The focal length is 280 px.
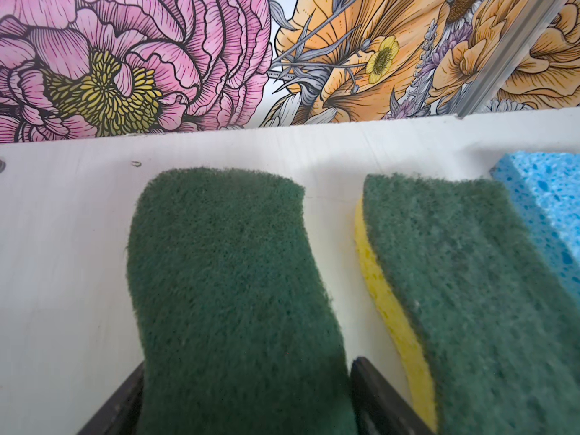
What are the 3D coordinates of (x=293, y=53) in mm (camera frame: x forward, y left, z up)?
(339, -1, 184)

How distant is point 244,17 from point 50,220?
25.1cm

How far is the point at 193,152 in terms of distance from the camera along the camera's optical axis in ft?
0.53

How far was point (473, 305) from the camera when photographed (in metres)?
0.11

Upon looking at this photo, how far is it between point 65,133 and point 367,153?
27.8cm

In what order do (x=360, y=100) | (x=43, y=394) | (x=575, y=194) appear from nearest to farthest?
(x=43, y=394), (x=575, y=194), (x=360, y=100)

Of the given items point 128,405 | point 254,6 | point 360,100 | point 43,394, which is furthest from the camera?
point 360,100

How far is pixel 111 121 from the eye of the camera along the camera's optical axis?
10.57 inches

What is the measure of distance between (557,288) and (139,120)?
1.090 feet

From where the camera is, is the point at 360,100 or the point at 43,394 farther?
the point at 360,100

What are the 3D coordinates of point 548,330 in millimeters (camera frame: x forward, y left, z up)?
(108, -86, -36)

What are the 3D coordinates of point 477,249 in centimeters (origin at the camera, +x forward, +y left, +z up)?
(12.0, -7.2, -1.2)

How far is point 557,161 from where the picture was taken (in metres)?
0.17

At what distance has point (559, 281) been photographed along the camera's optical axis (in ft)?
0.39

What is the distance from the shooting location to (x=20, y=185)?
13.5cm

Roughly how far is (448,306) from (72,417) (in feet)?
0.45

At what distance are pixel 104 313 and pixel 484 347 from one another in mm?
140

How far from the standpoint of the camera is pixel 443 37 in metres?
0.49

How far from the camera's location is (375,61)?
0.43 meters

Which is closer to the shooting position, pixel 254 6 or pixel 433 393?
pixel 433 393

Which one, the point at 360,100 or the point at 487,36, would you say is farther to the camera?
the point at 487,36

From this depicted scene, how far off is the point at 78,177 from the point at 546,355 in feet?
0.69

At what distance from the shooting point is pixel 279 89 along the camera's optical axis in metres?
0.37
